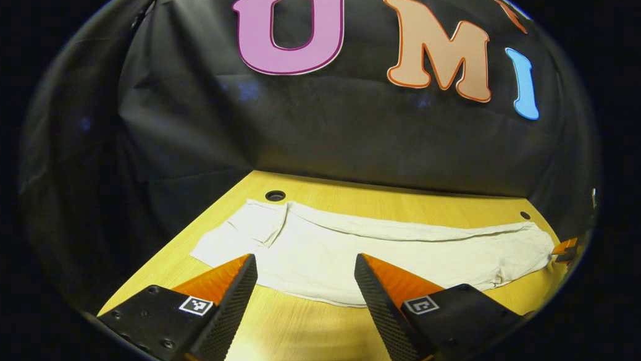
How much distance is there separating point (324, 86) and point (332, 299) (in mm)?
462

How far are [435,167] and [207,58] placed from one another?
2.276ft

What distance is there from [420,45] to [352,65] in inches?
6.52

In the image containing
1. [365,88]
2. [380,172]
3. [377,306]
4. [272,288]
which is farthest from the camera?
[380,172]

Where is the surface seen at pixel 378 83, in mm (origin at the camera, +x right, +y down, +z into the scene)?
(129, -236, 367)

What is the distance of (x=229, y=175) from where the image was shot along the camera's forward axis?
1.949 ft

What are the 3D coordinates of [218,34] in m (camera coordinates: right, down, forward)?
(-0.251, -0.422, 0.318)

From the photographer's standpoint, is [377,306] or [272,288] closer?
[377,306]

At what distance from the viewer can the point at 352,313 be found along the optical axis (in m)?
0.22

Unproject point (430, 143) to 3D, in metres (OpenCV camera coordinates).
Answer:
(0.273, -0.099, 0.426)

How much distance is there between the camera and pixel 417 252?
1.054 feet

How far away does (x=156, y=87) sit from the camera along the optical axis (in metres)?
0.37

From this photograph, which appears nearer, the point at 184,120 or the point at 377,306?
the point at 377,306

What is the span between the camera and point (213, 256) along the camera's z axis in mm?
298

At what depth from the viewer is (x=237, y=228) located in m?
0.38

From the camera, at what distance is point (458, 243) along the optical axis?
321 mm

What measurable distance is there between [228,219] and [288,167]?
0.25 metres

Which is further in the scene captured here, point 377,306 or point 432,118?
point 432,118

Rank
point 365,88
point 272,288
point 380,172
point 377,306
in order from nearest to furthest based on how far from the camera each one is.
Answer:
point 377,306 < point 272,288 < point 365,88 < point 380,172

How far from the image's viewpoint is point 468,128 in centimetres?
37.3

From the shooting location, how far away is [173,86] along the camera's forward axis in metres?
0.39

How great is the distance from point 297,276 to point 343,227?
5.95 inches

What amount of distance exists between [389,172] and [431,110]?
0.716 feet
